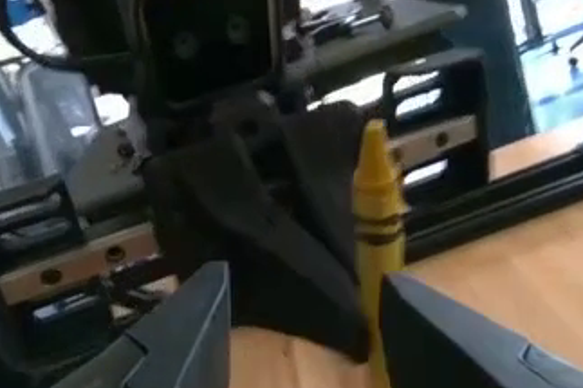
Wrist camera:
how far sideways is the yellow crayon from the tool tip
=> Right by 11 millimetres.
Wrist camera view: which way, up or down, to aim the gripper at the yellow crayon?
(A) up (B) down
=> A
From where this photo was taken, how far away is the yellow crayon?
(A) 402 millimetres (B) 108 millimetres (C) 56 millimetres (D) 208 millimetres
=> B
